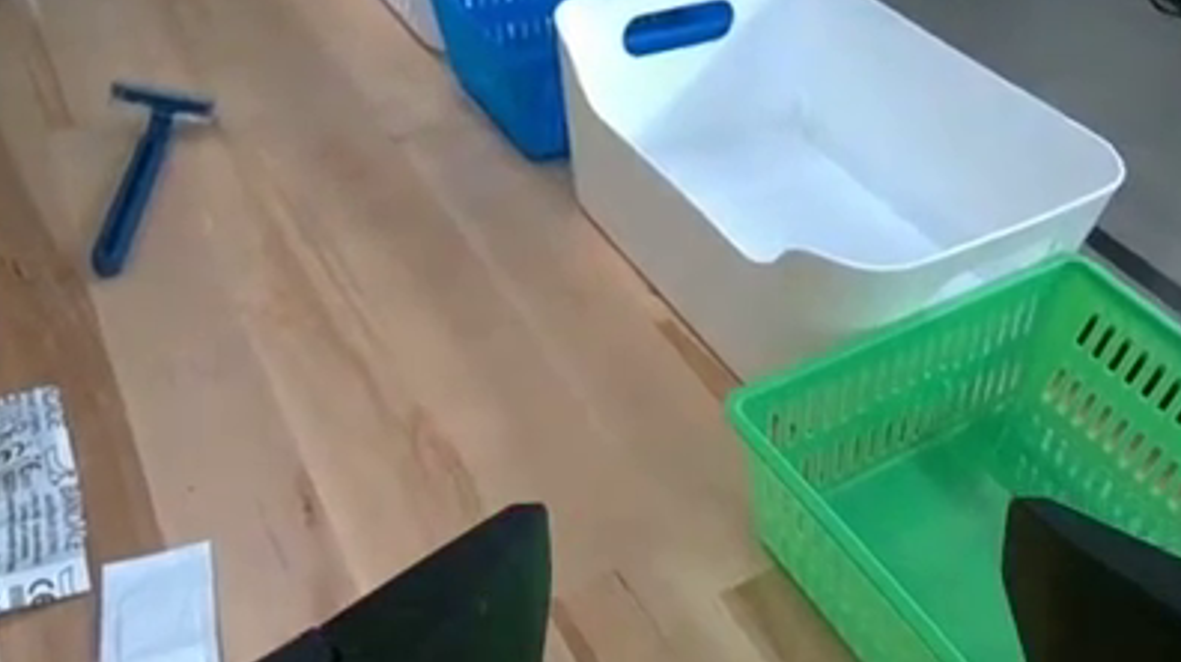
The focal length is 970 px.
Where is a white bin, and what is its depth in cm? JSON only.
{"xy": [824, 174], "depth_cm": 45.4}
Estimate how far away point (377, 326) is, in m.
0.36
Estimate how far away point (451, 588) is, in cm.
8.1
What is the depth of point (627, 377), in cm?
35.5
